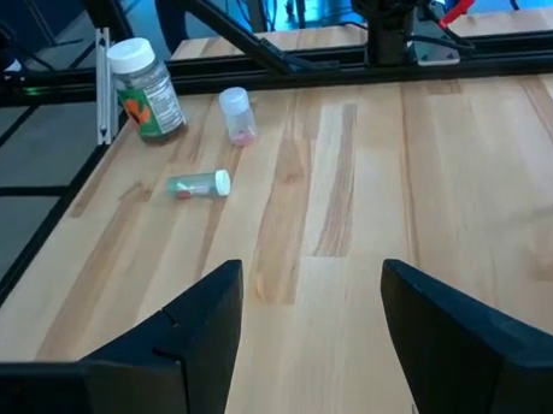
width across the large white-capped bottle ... 6.3 centimeters
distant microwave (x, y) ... Not found
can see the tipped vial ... Y
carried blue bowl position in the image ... No carried blue bowl in view
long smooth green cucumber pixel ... Not found
